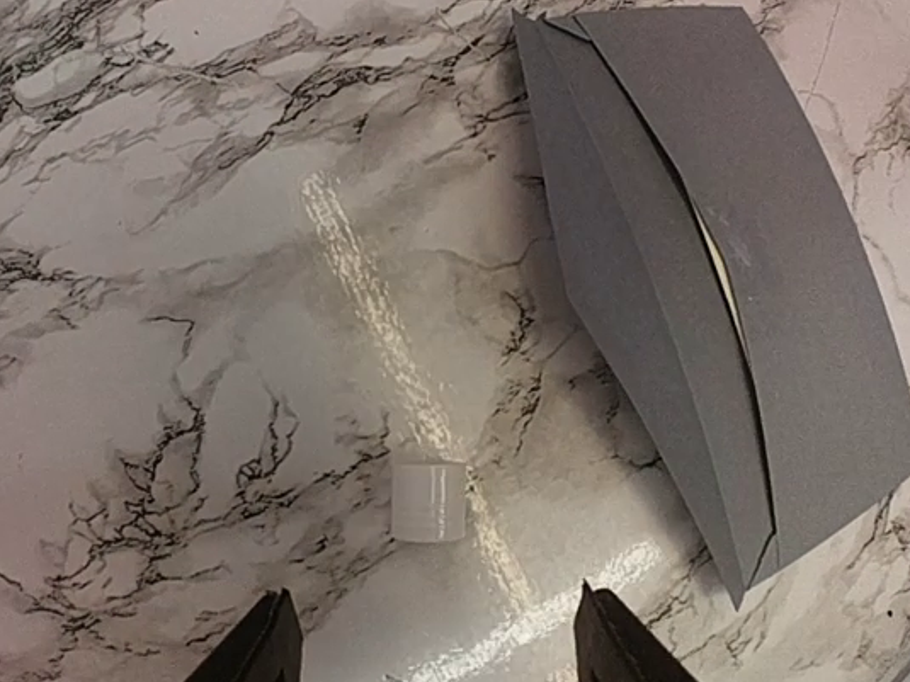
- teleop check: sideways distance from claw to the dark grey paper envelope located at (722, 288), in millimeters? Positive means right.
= 99
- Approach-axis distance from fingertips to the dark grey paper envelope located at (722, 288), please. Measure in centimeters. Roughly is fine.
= 11
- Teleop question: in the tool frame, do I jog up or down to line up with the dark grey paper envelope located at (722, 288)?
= up
